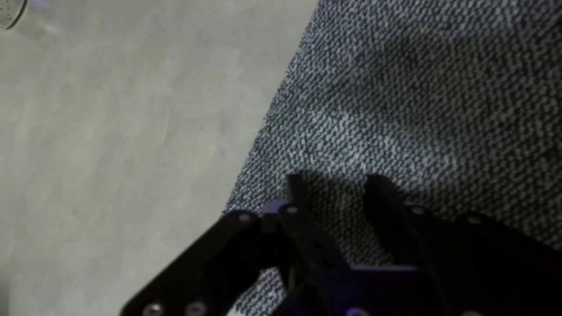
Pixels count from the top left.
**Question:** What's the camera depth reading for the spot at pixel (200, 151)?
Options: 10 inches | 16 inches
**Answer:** 10 inches

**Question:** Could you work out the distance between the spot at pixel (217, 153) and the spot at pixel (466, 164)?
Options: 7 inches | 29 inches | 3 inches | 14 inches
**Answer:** 7 inches

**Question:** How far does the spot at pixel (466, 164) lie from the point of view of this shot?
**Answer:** 6 inches

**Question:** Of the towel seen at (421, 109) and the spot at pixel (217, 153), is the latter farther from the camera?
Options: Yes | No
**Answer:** Yes

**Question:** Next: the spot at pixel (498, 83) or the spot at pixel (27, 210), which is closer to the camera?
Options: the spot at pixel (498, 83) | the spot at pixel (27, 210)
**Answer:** the spot at pixel (498, 83)

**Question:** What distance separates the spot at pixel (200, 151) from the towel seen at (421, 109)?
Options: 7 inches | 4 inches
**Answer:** 7 inches

